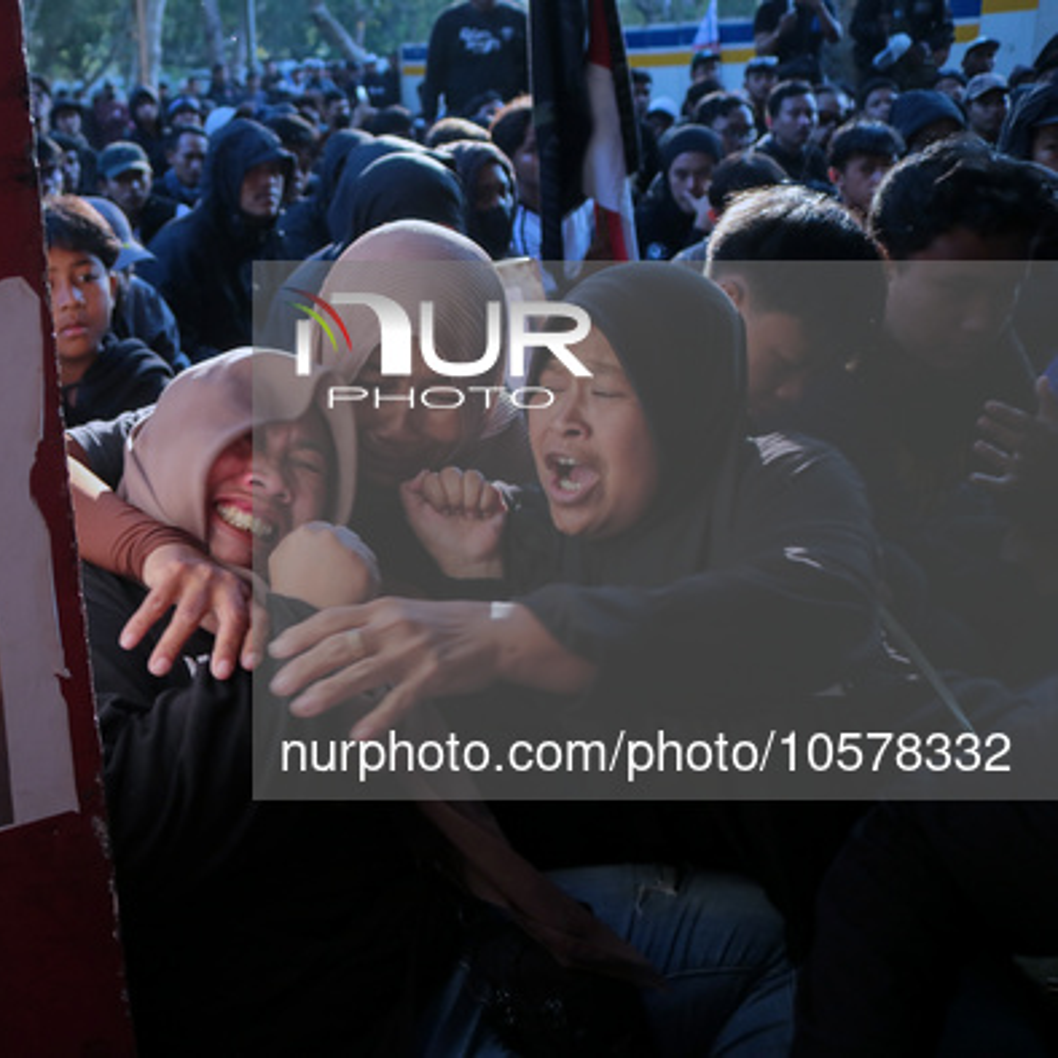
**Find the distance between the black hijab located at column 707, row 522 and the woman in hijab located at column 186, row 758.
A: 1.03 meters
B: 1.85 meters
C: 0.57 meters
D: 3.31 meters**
C

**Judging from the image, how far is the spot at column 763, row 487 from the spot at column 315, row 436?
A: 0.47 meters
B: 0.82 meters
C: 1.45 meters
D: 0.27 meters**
A

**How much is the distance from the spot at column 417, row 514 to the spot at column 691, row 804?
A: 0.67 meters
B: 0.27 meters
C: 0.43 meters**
C

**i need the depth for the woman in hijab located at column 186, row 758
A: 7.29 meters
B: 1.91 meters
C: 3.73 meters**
B

